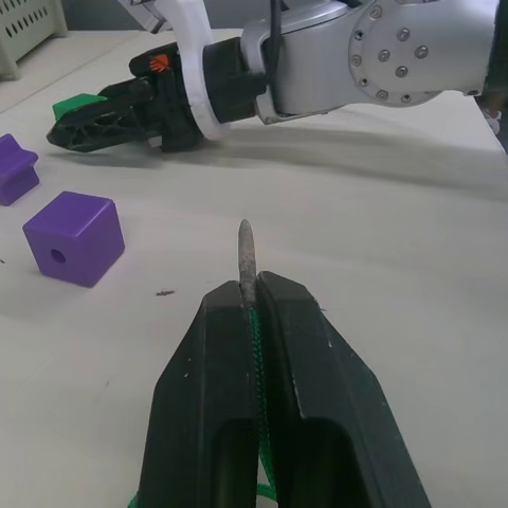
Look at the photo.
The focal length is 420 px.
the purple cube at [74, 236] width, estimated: 45 millimeters
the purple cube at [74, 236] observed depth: 171 millimeters
